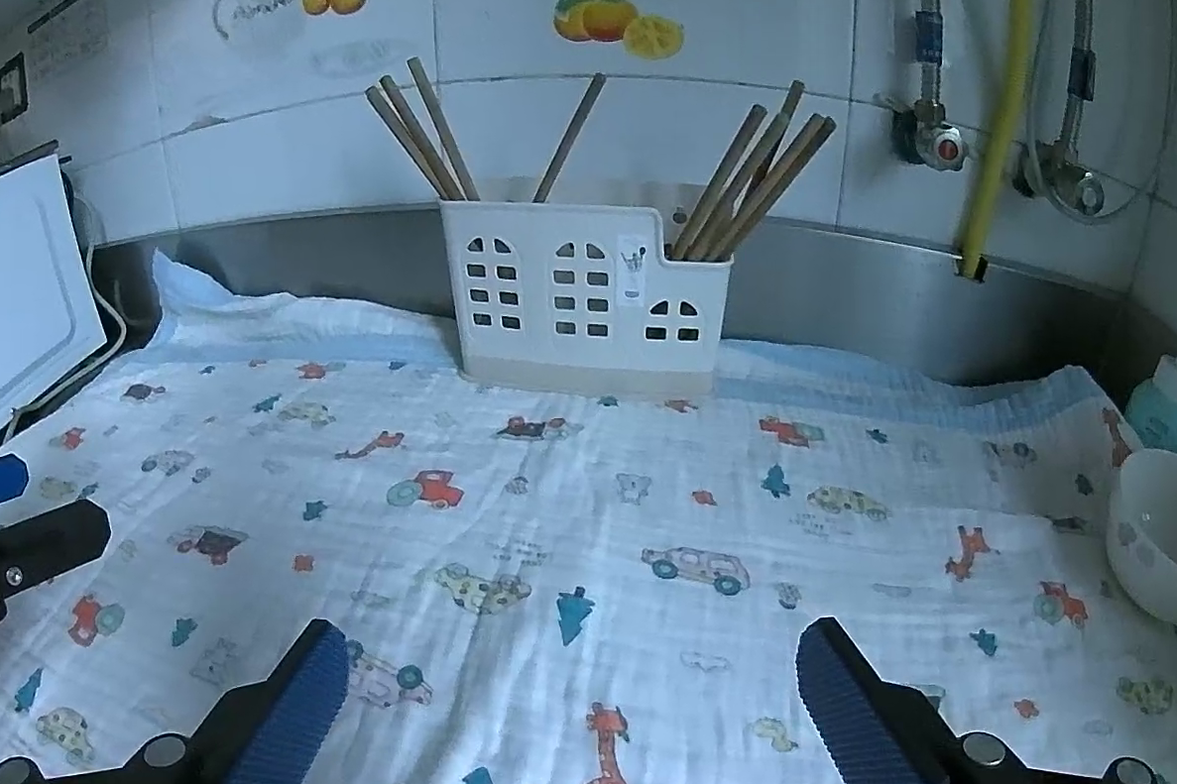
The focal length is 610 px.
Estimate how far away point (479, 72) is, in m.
0.416
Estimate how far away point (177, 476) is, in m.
0.369
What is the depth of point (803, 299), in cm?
46.0
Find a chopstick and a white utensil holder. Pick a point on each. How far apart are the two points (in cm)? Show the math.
Chopstick: pixel (595, 87), depth: about 40.1 cm
White utensil holder: pixel (567, 297), depth: about 39.7 cm
Difference across the image: about 17.6 cm
Depth difference = 40.1 - 39.7 = 0.4 cm
Distance = sqrt(difference across the image^2 + depth difference^2) = sqrt(17.6^2 + 0.4^2) = 17.6 cm
